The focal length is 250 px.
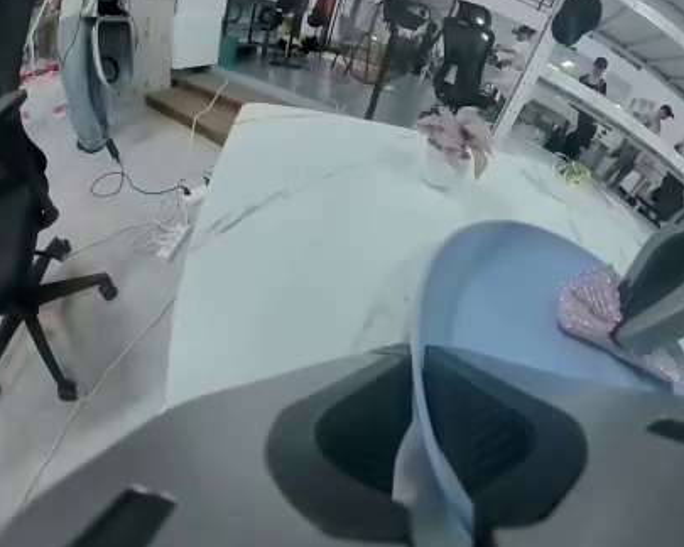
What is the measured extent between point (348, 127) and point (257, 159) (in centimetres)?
15.3

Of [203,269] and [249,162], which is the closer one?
[203,269]

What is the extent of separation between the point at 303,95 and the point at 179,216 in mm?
1580

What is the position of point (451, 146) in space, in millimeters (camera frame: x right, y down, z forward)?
(98, -118, 200)

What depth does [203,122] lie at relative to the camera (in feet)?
5.43

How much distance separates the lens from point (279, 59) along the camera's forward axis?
266.3 cm

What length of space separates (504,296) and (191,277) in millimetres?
197

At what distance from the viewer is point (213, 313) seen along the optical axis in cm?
13.1

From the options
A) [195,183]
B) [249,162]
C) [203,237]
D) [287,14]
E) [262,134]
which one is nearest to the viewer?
[203,237]

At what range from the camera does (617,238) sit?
0.28 meters

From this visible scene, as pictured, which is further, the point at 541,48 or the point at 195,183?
the point at 195,183

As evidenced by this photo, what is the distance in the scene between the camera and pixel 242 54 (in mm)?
2453

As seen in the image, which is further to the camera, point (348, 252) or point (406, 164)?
point (406, 164)

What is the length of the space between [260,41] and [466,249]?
153.30 inches

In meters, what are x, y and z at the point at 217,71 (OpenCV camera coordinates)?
(-1.429, -1.956, 2.136)

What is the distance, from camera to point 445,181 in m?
0.24

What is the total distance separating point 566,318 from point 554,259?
61mm

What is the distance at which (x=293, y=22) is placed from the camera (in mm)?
2550

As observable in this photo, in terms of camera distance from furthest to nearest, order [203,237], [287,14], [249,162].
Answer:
[287,14] > [249,162] > [203,237]

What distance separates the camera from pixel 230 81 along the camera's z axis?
2027 millimetres

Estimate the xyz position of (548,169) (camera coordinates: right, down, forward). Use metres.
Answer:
(0.481, -0.240, 0.438)

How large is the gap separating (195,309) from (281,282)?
0.05 meters

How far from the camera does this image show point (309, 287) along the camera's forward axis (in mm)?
150
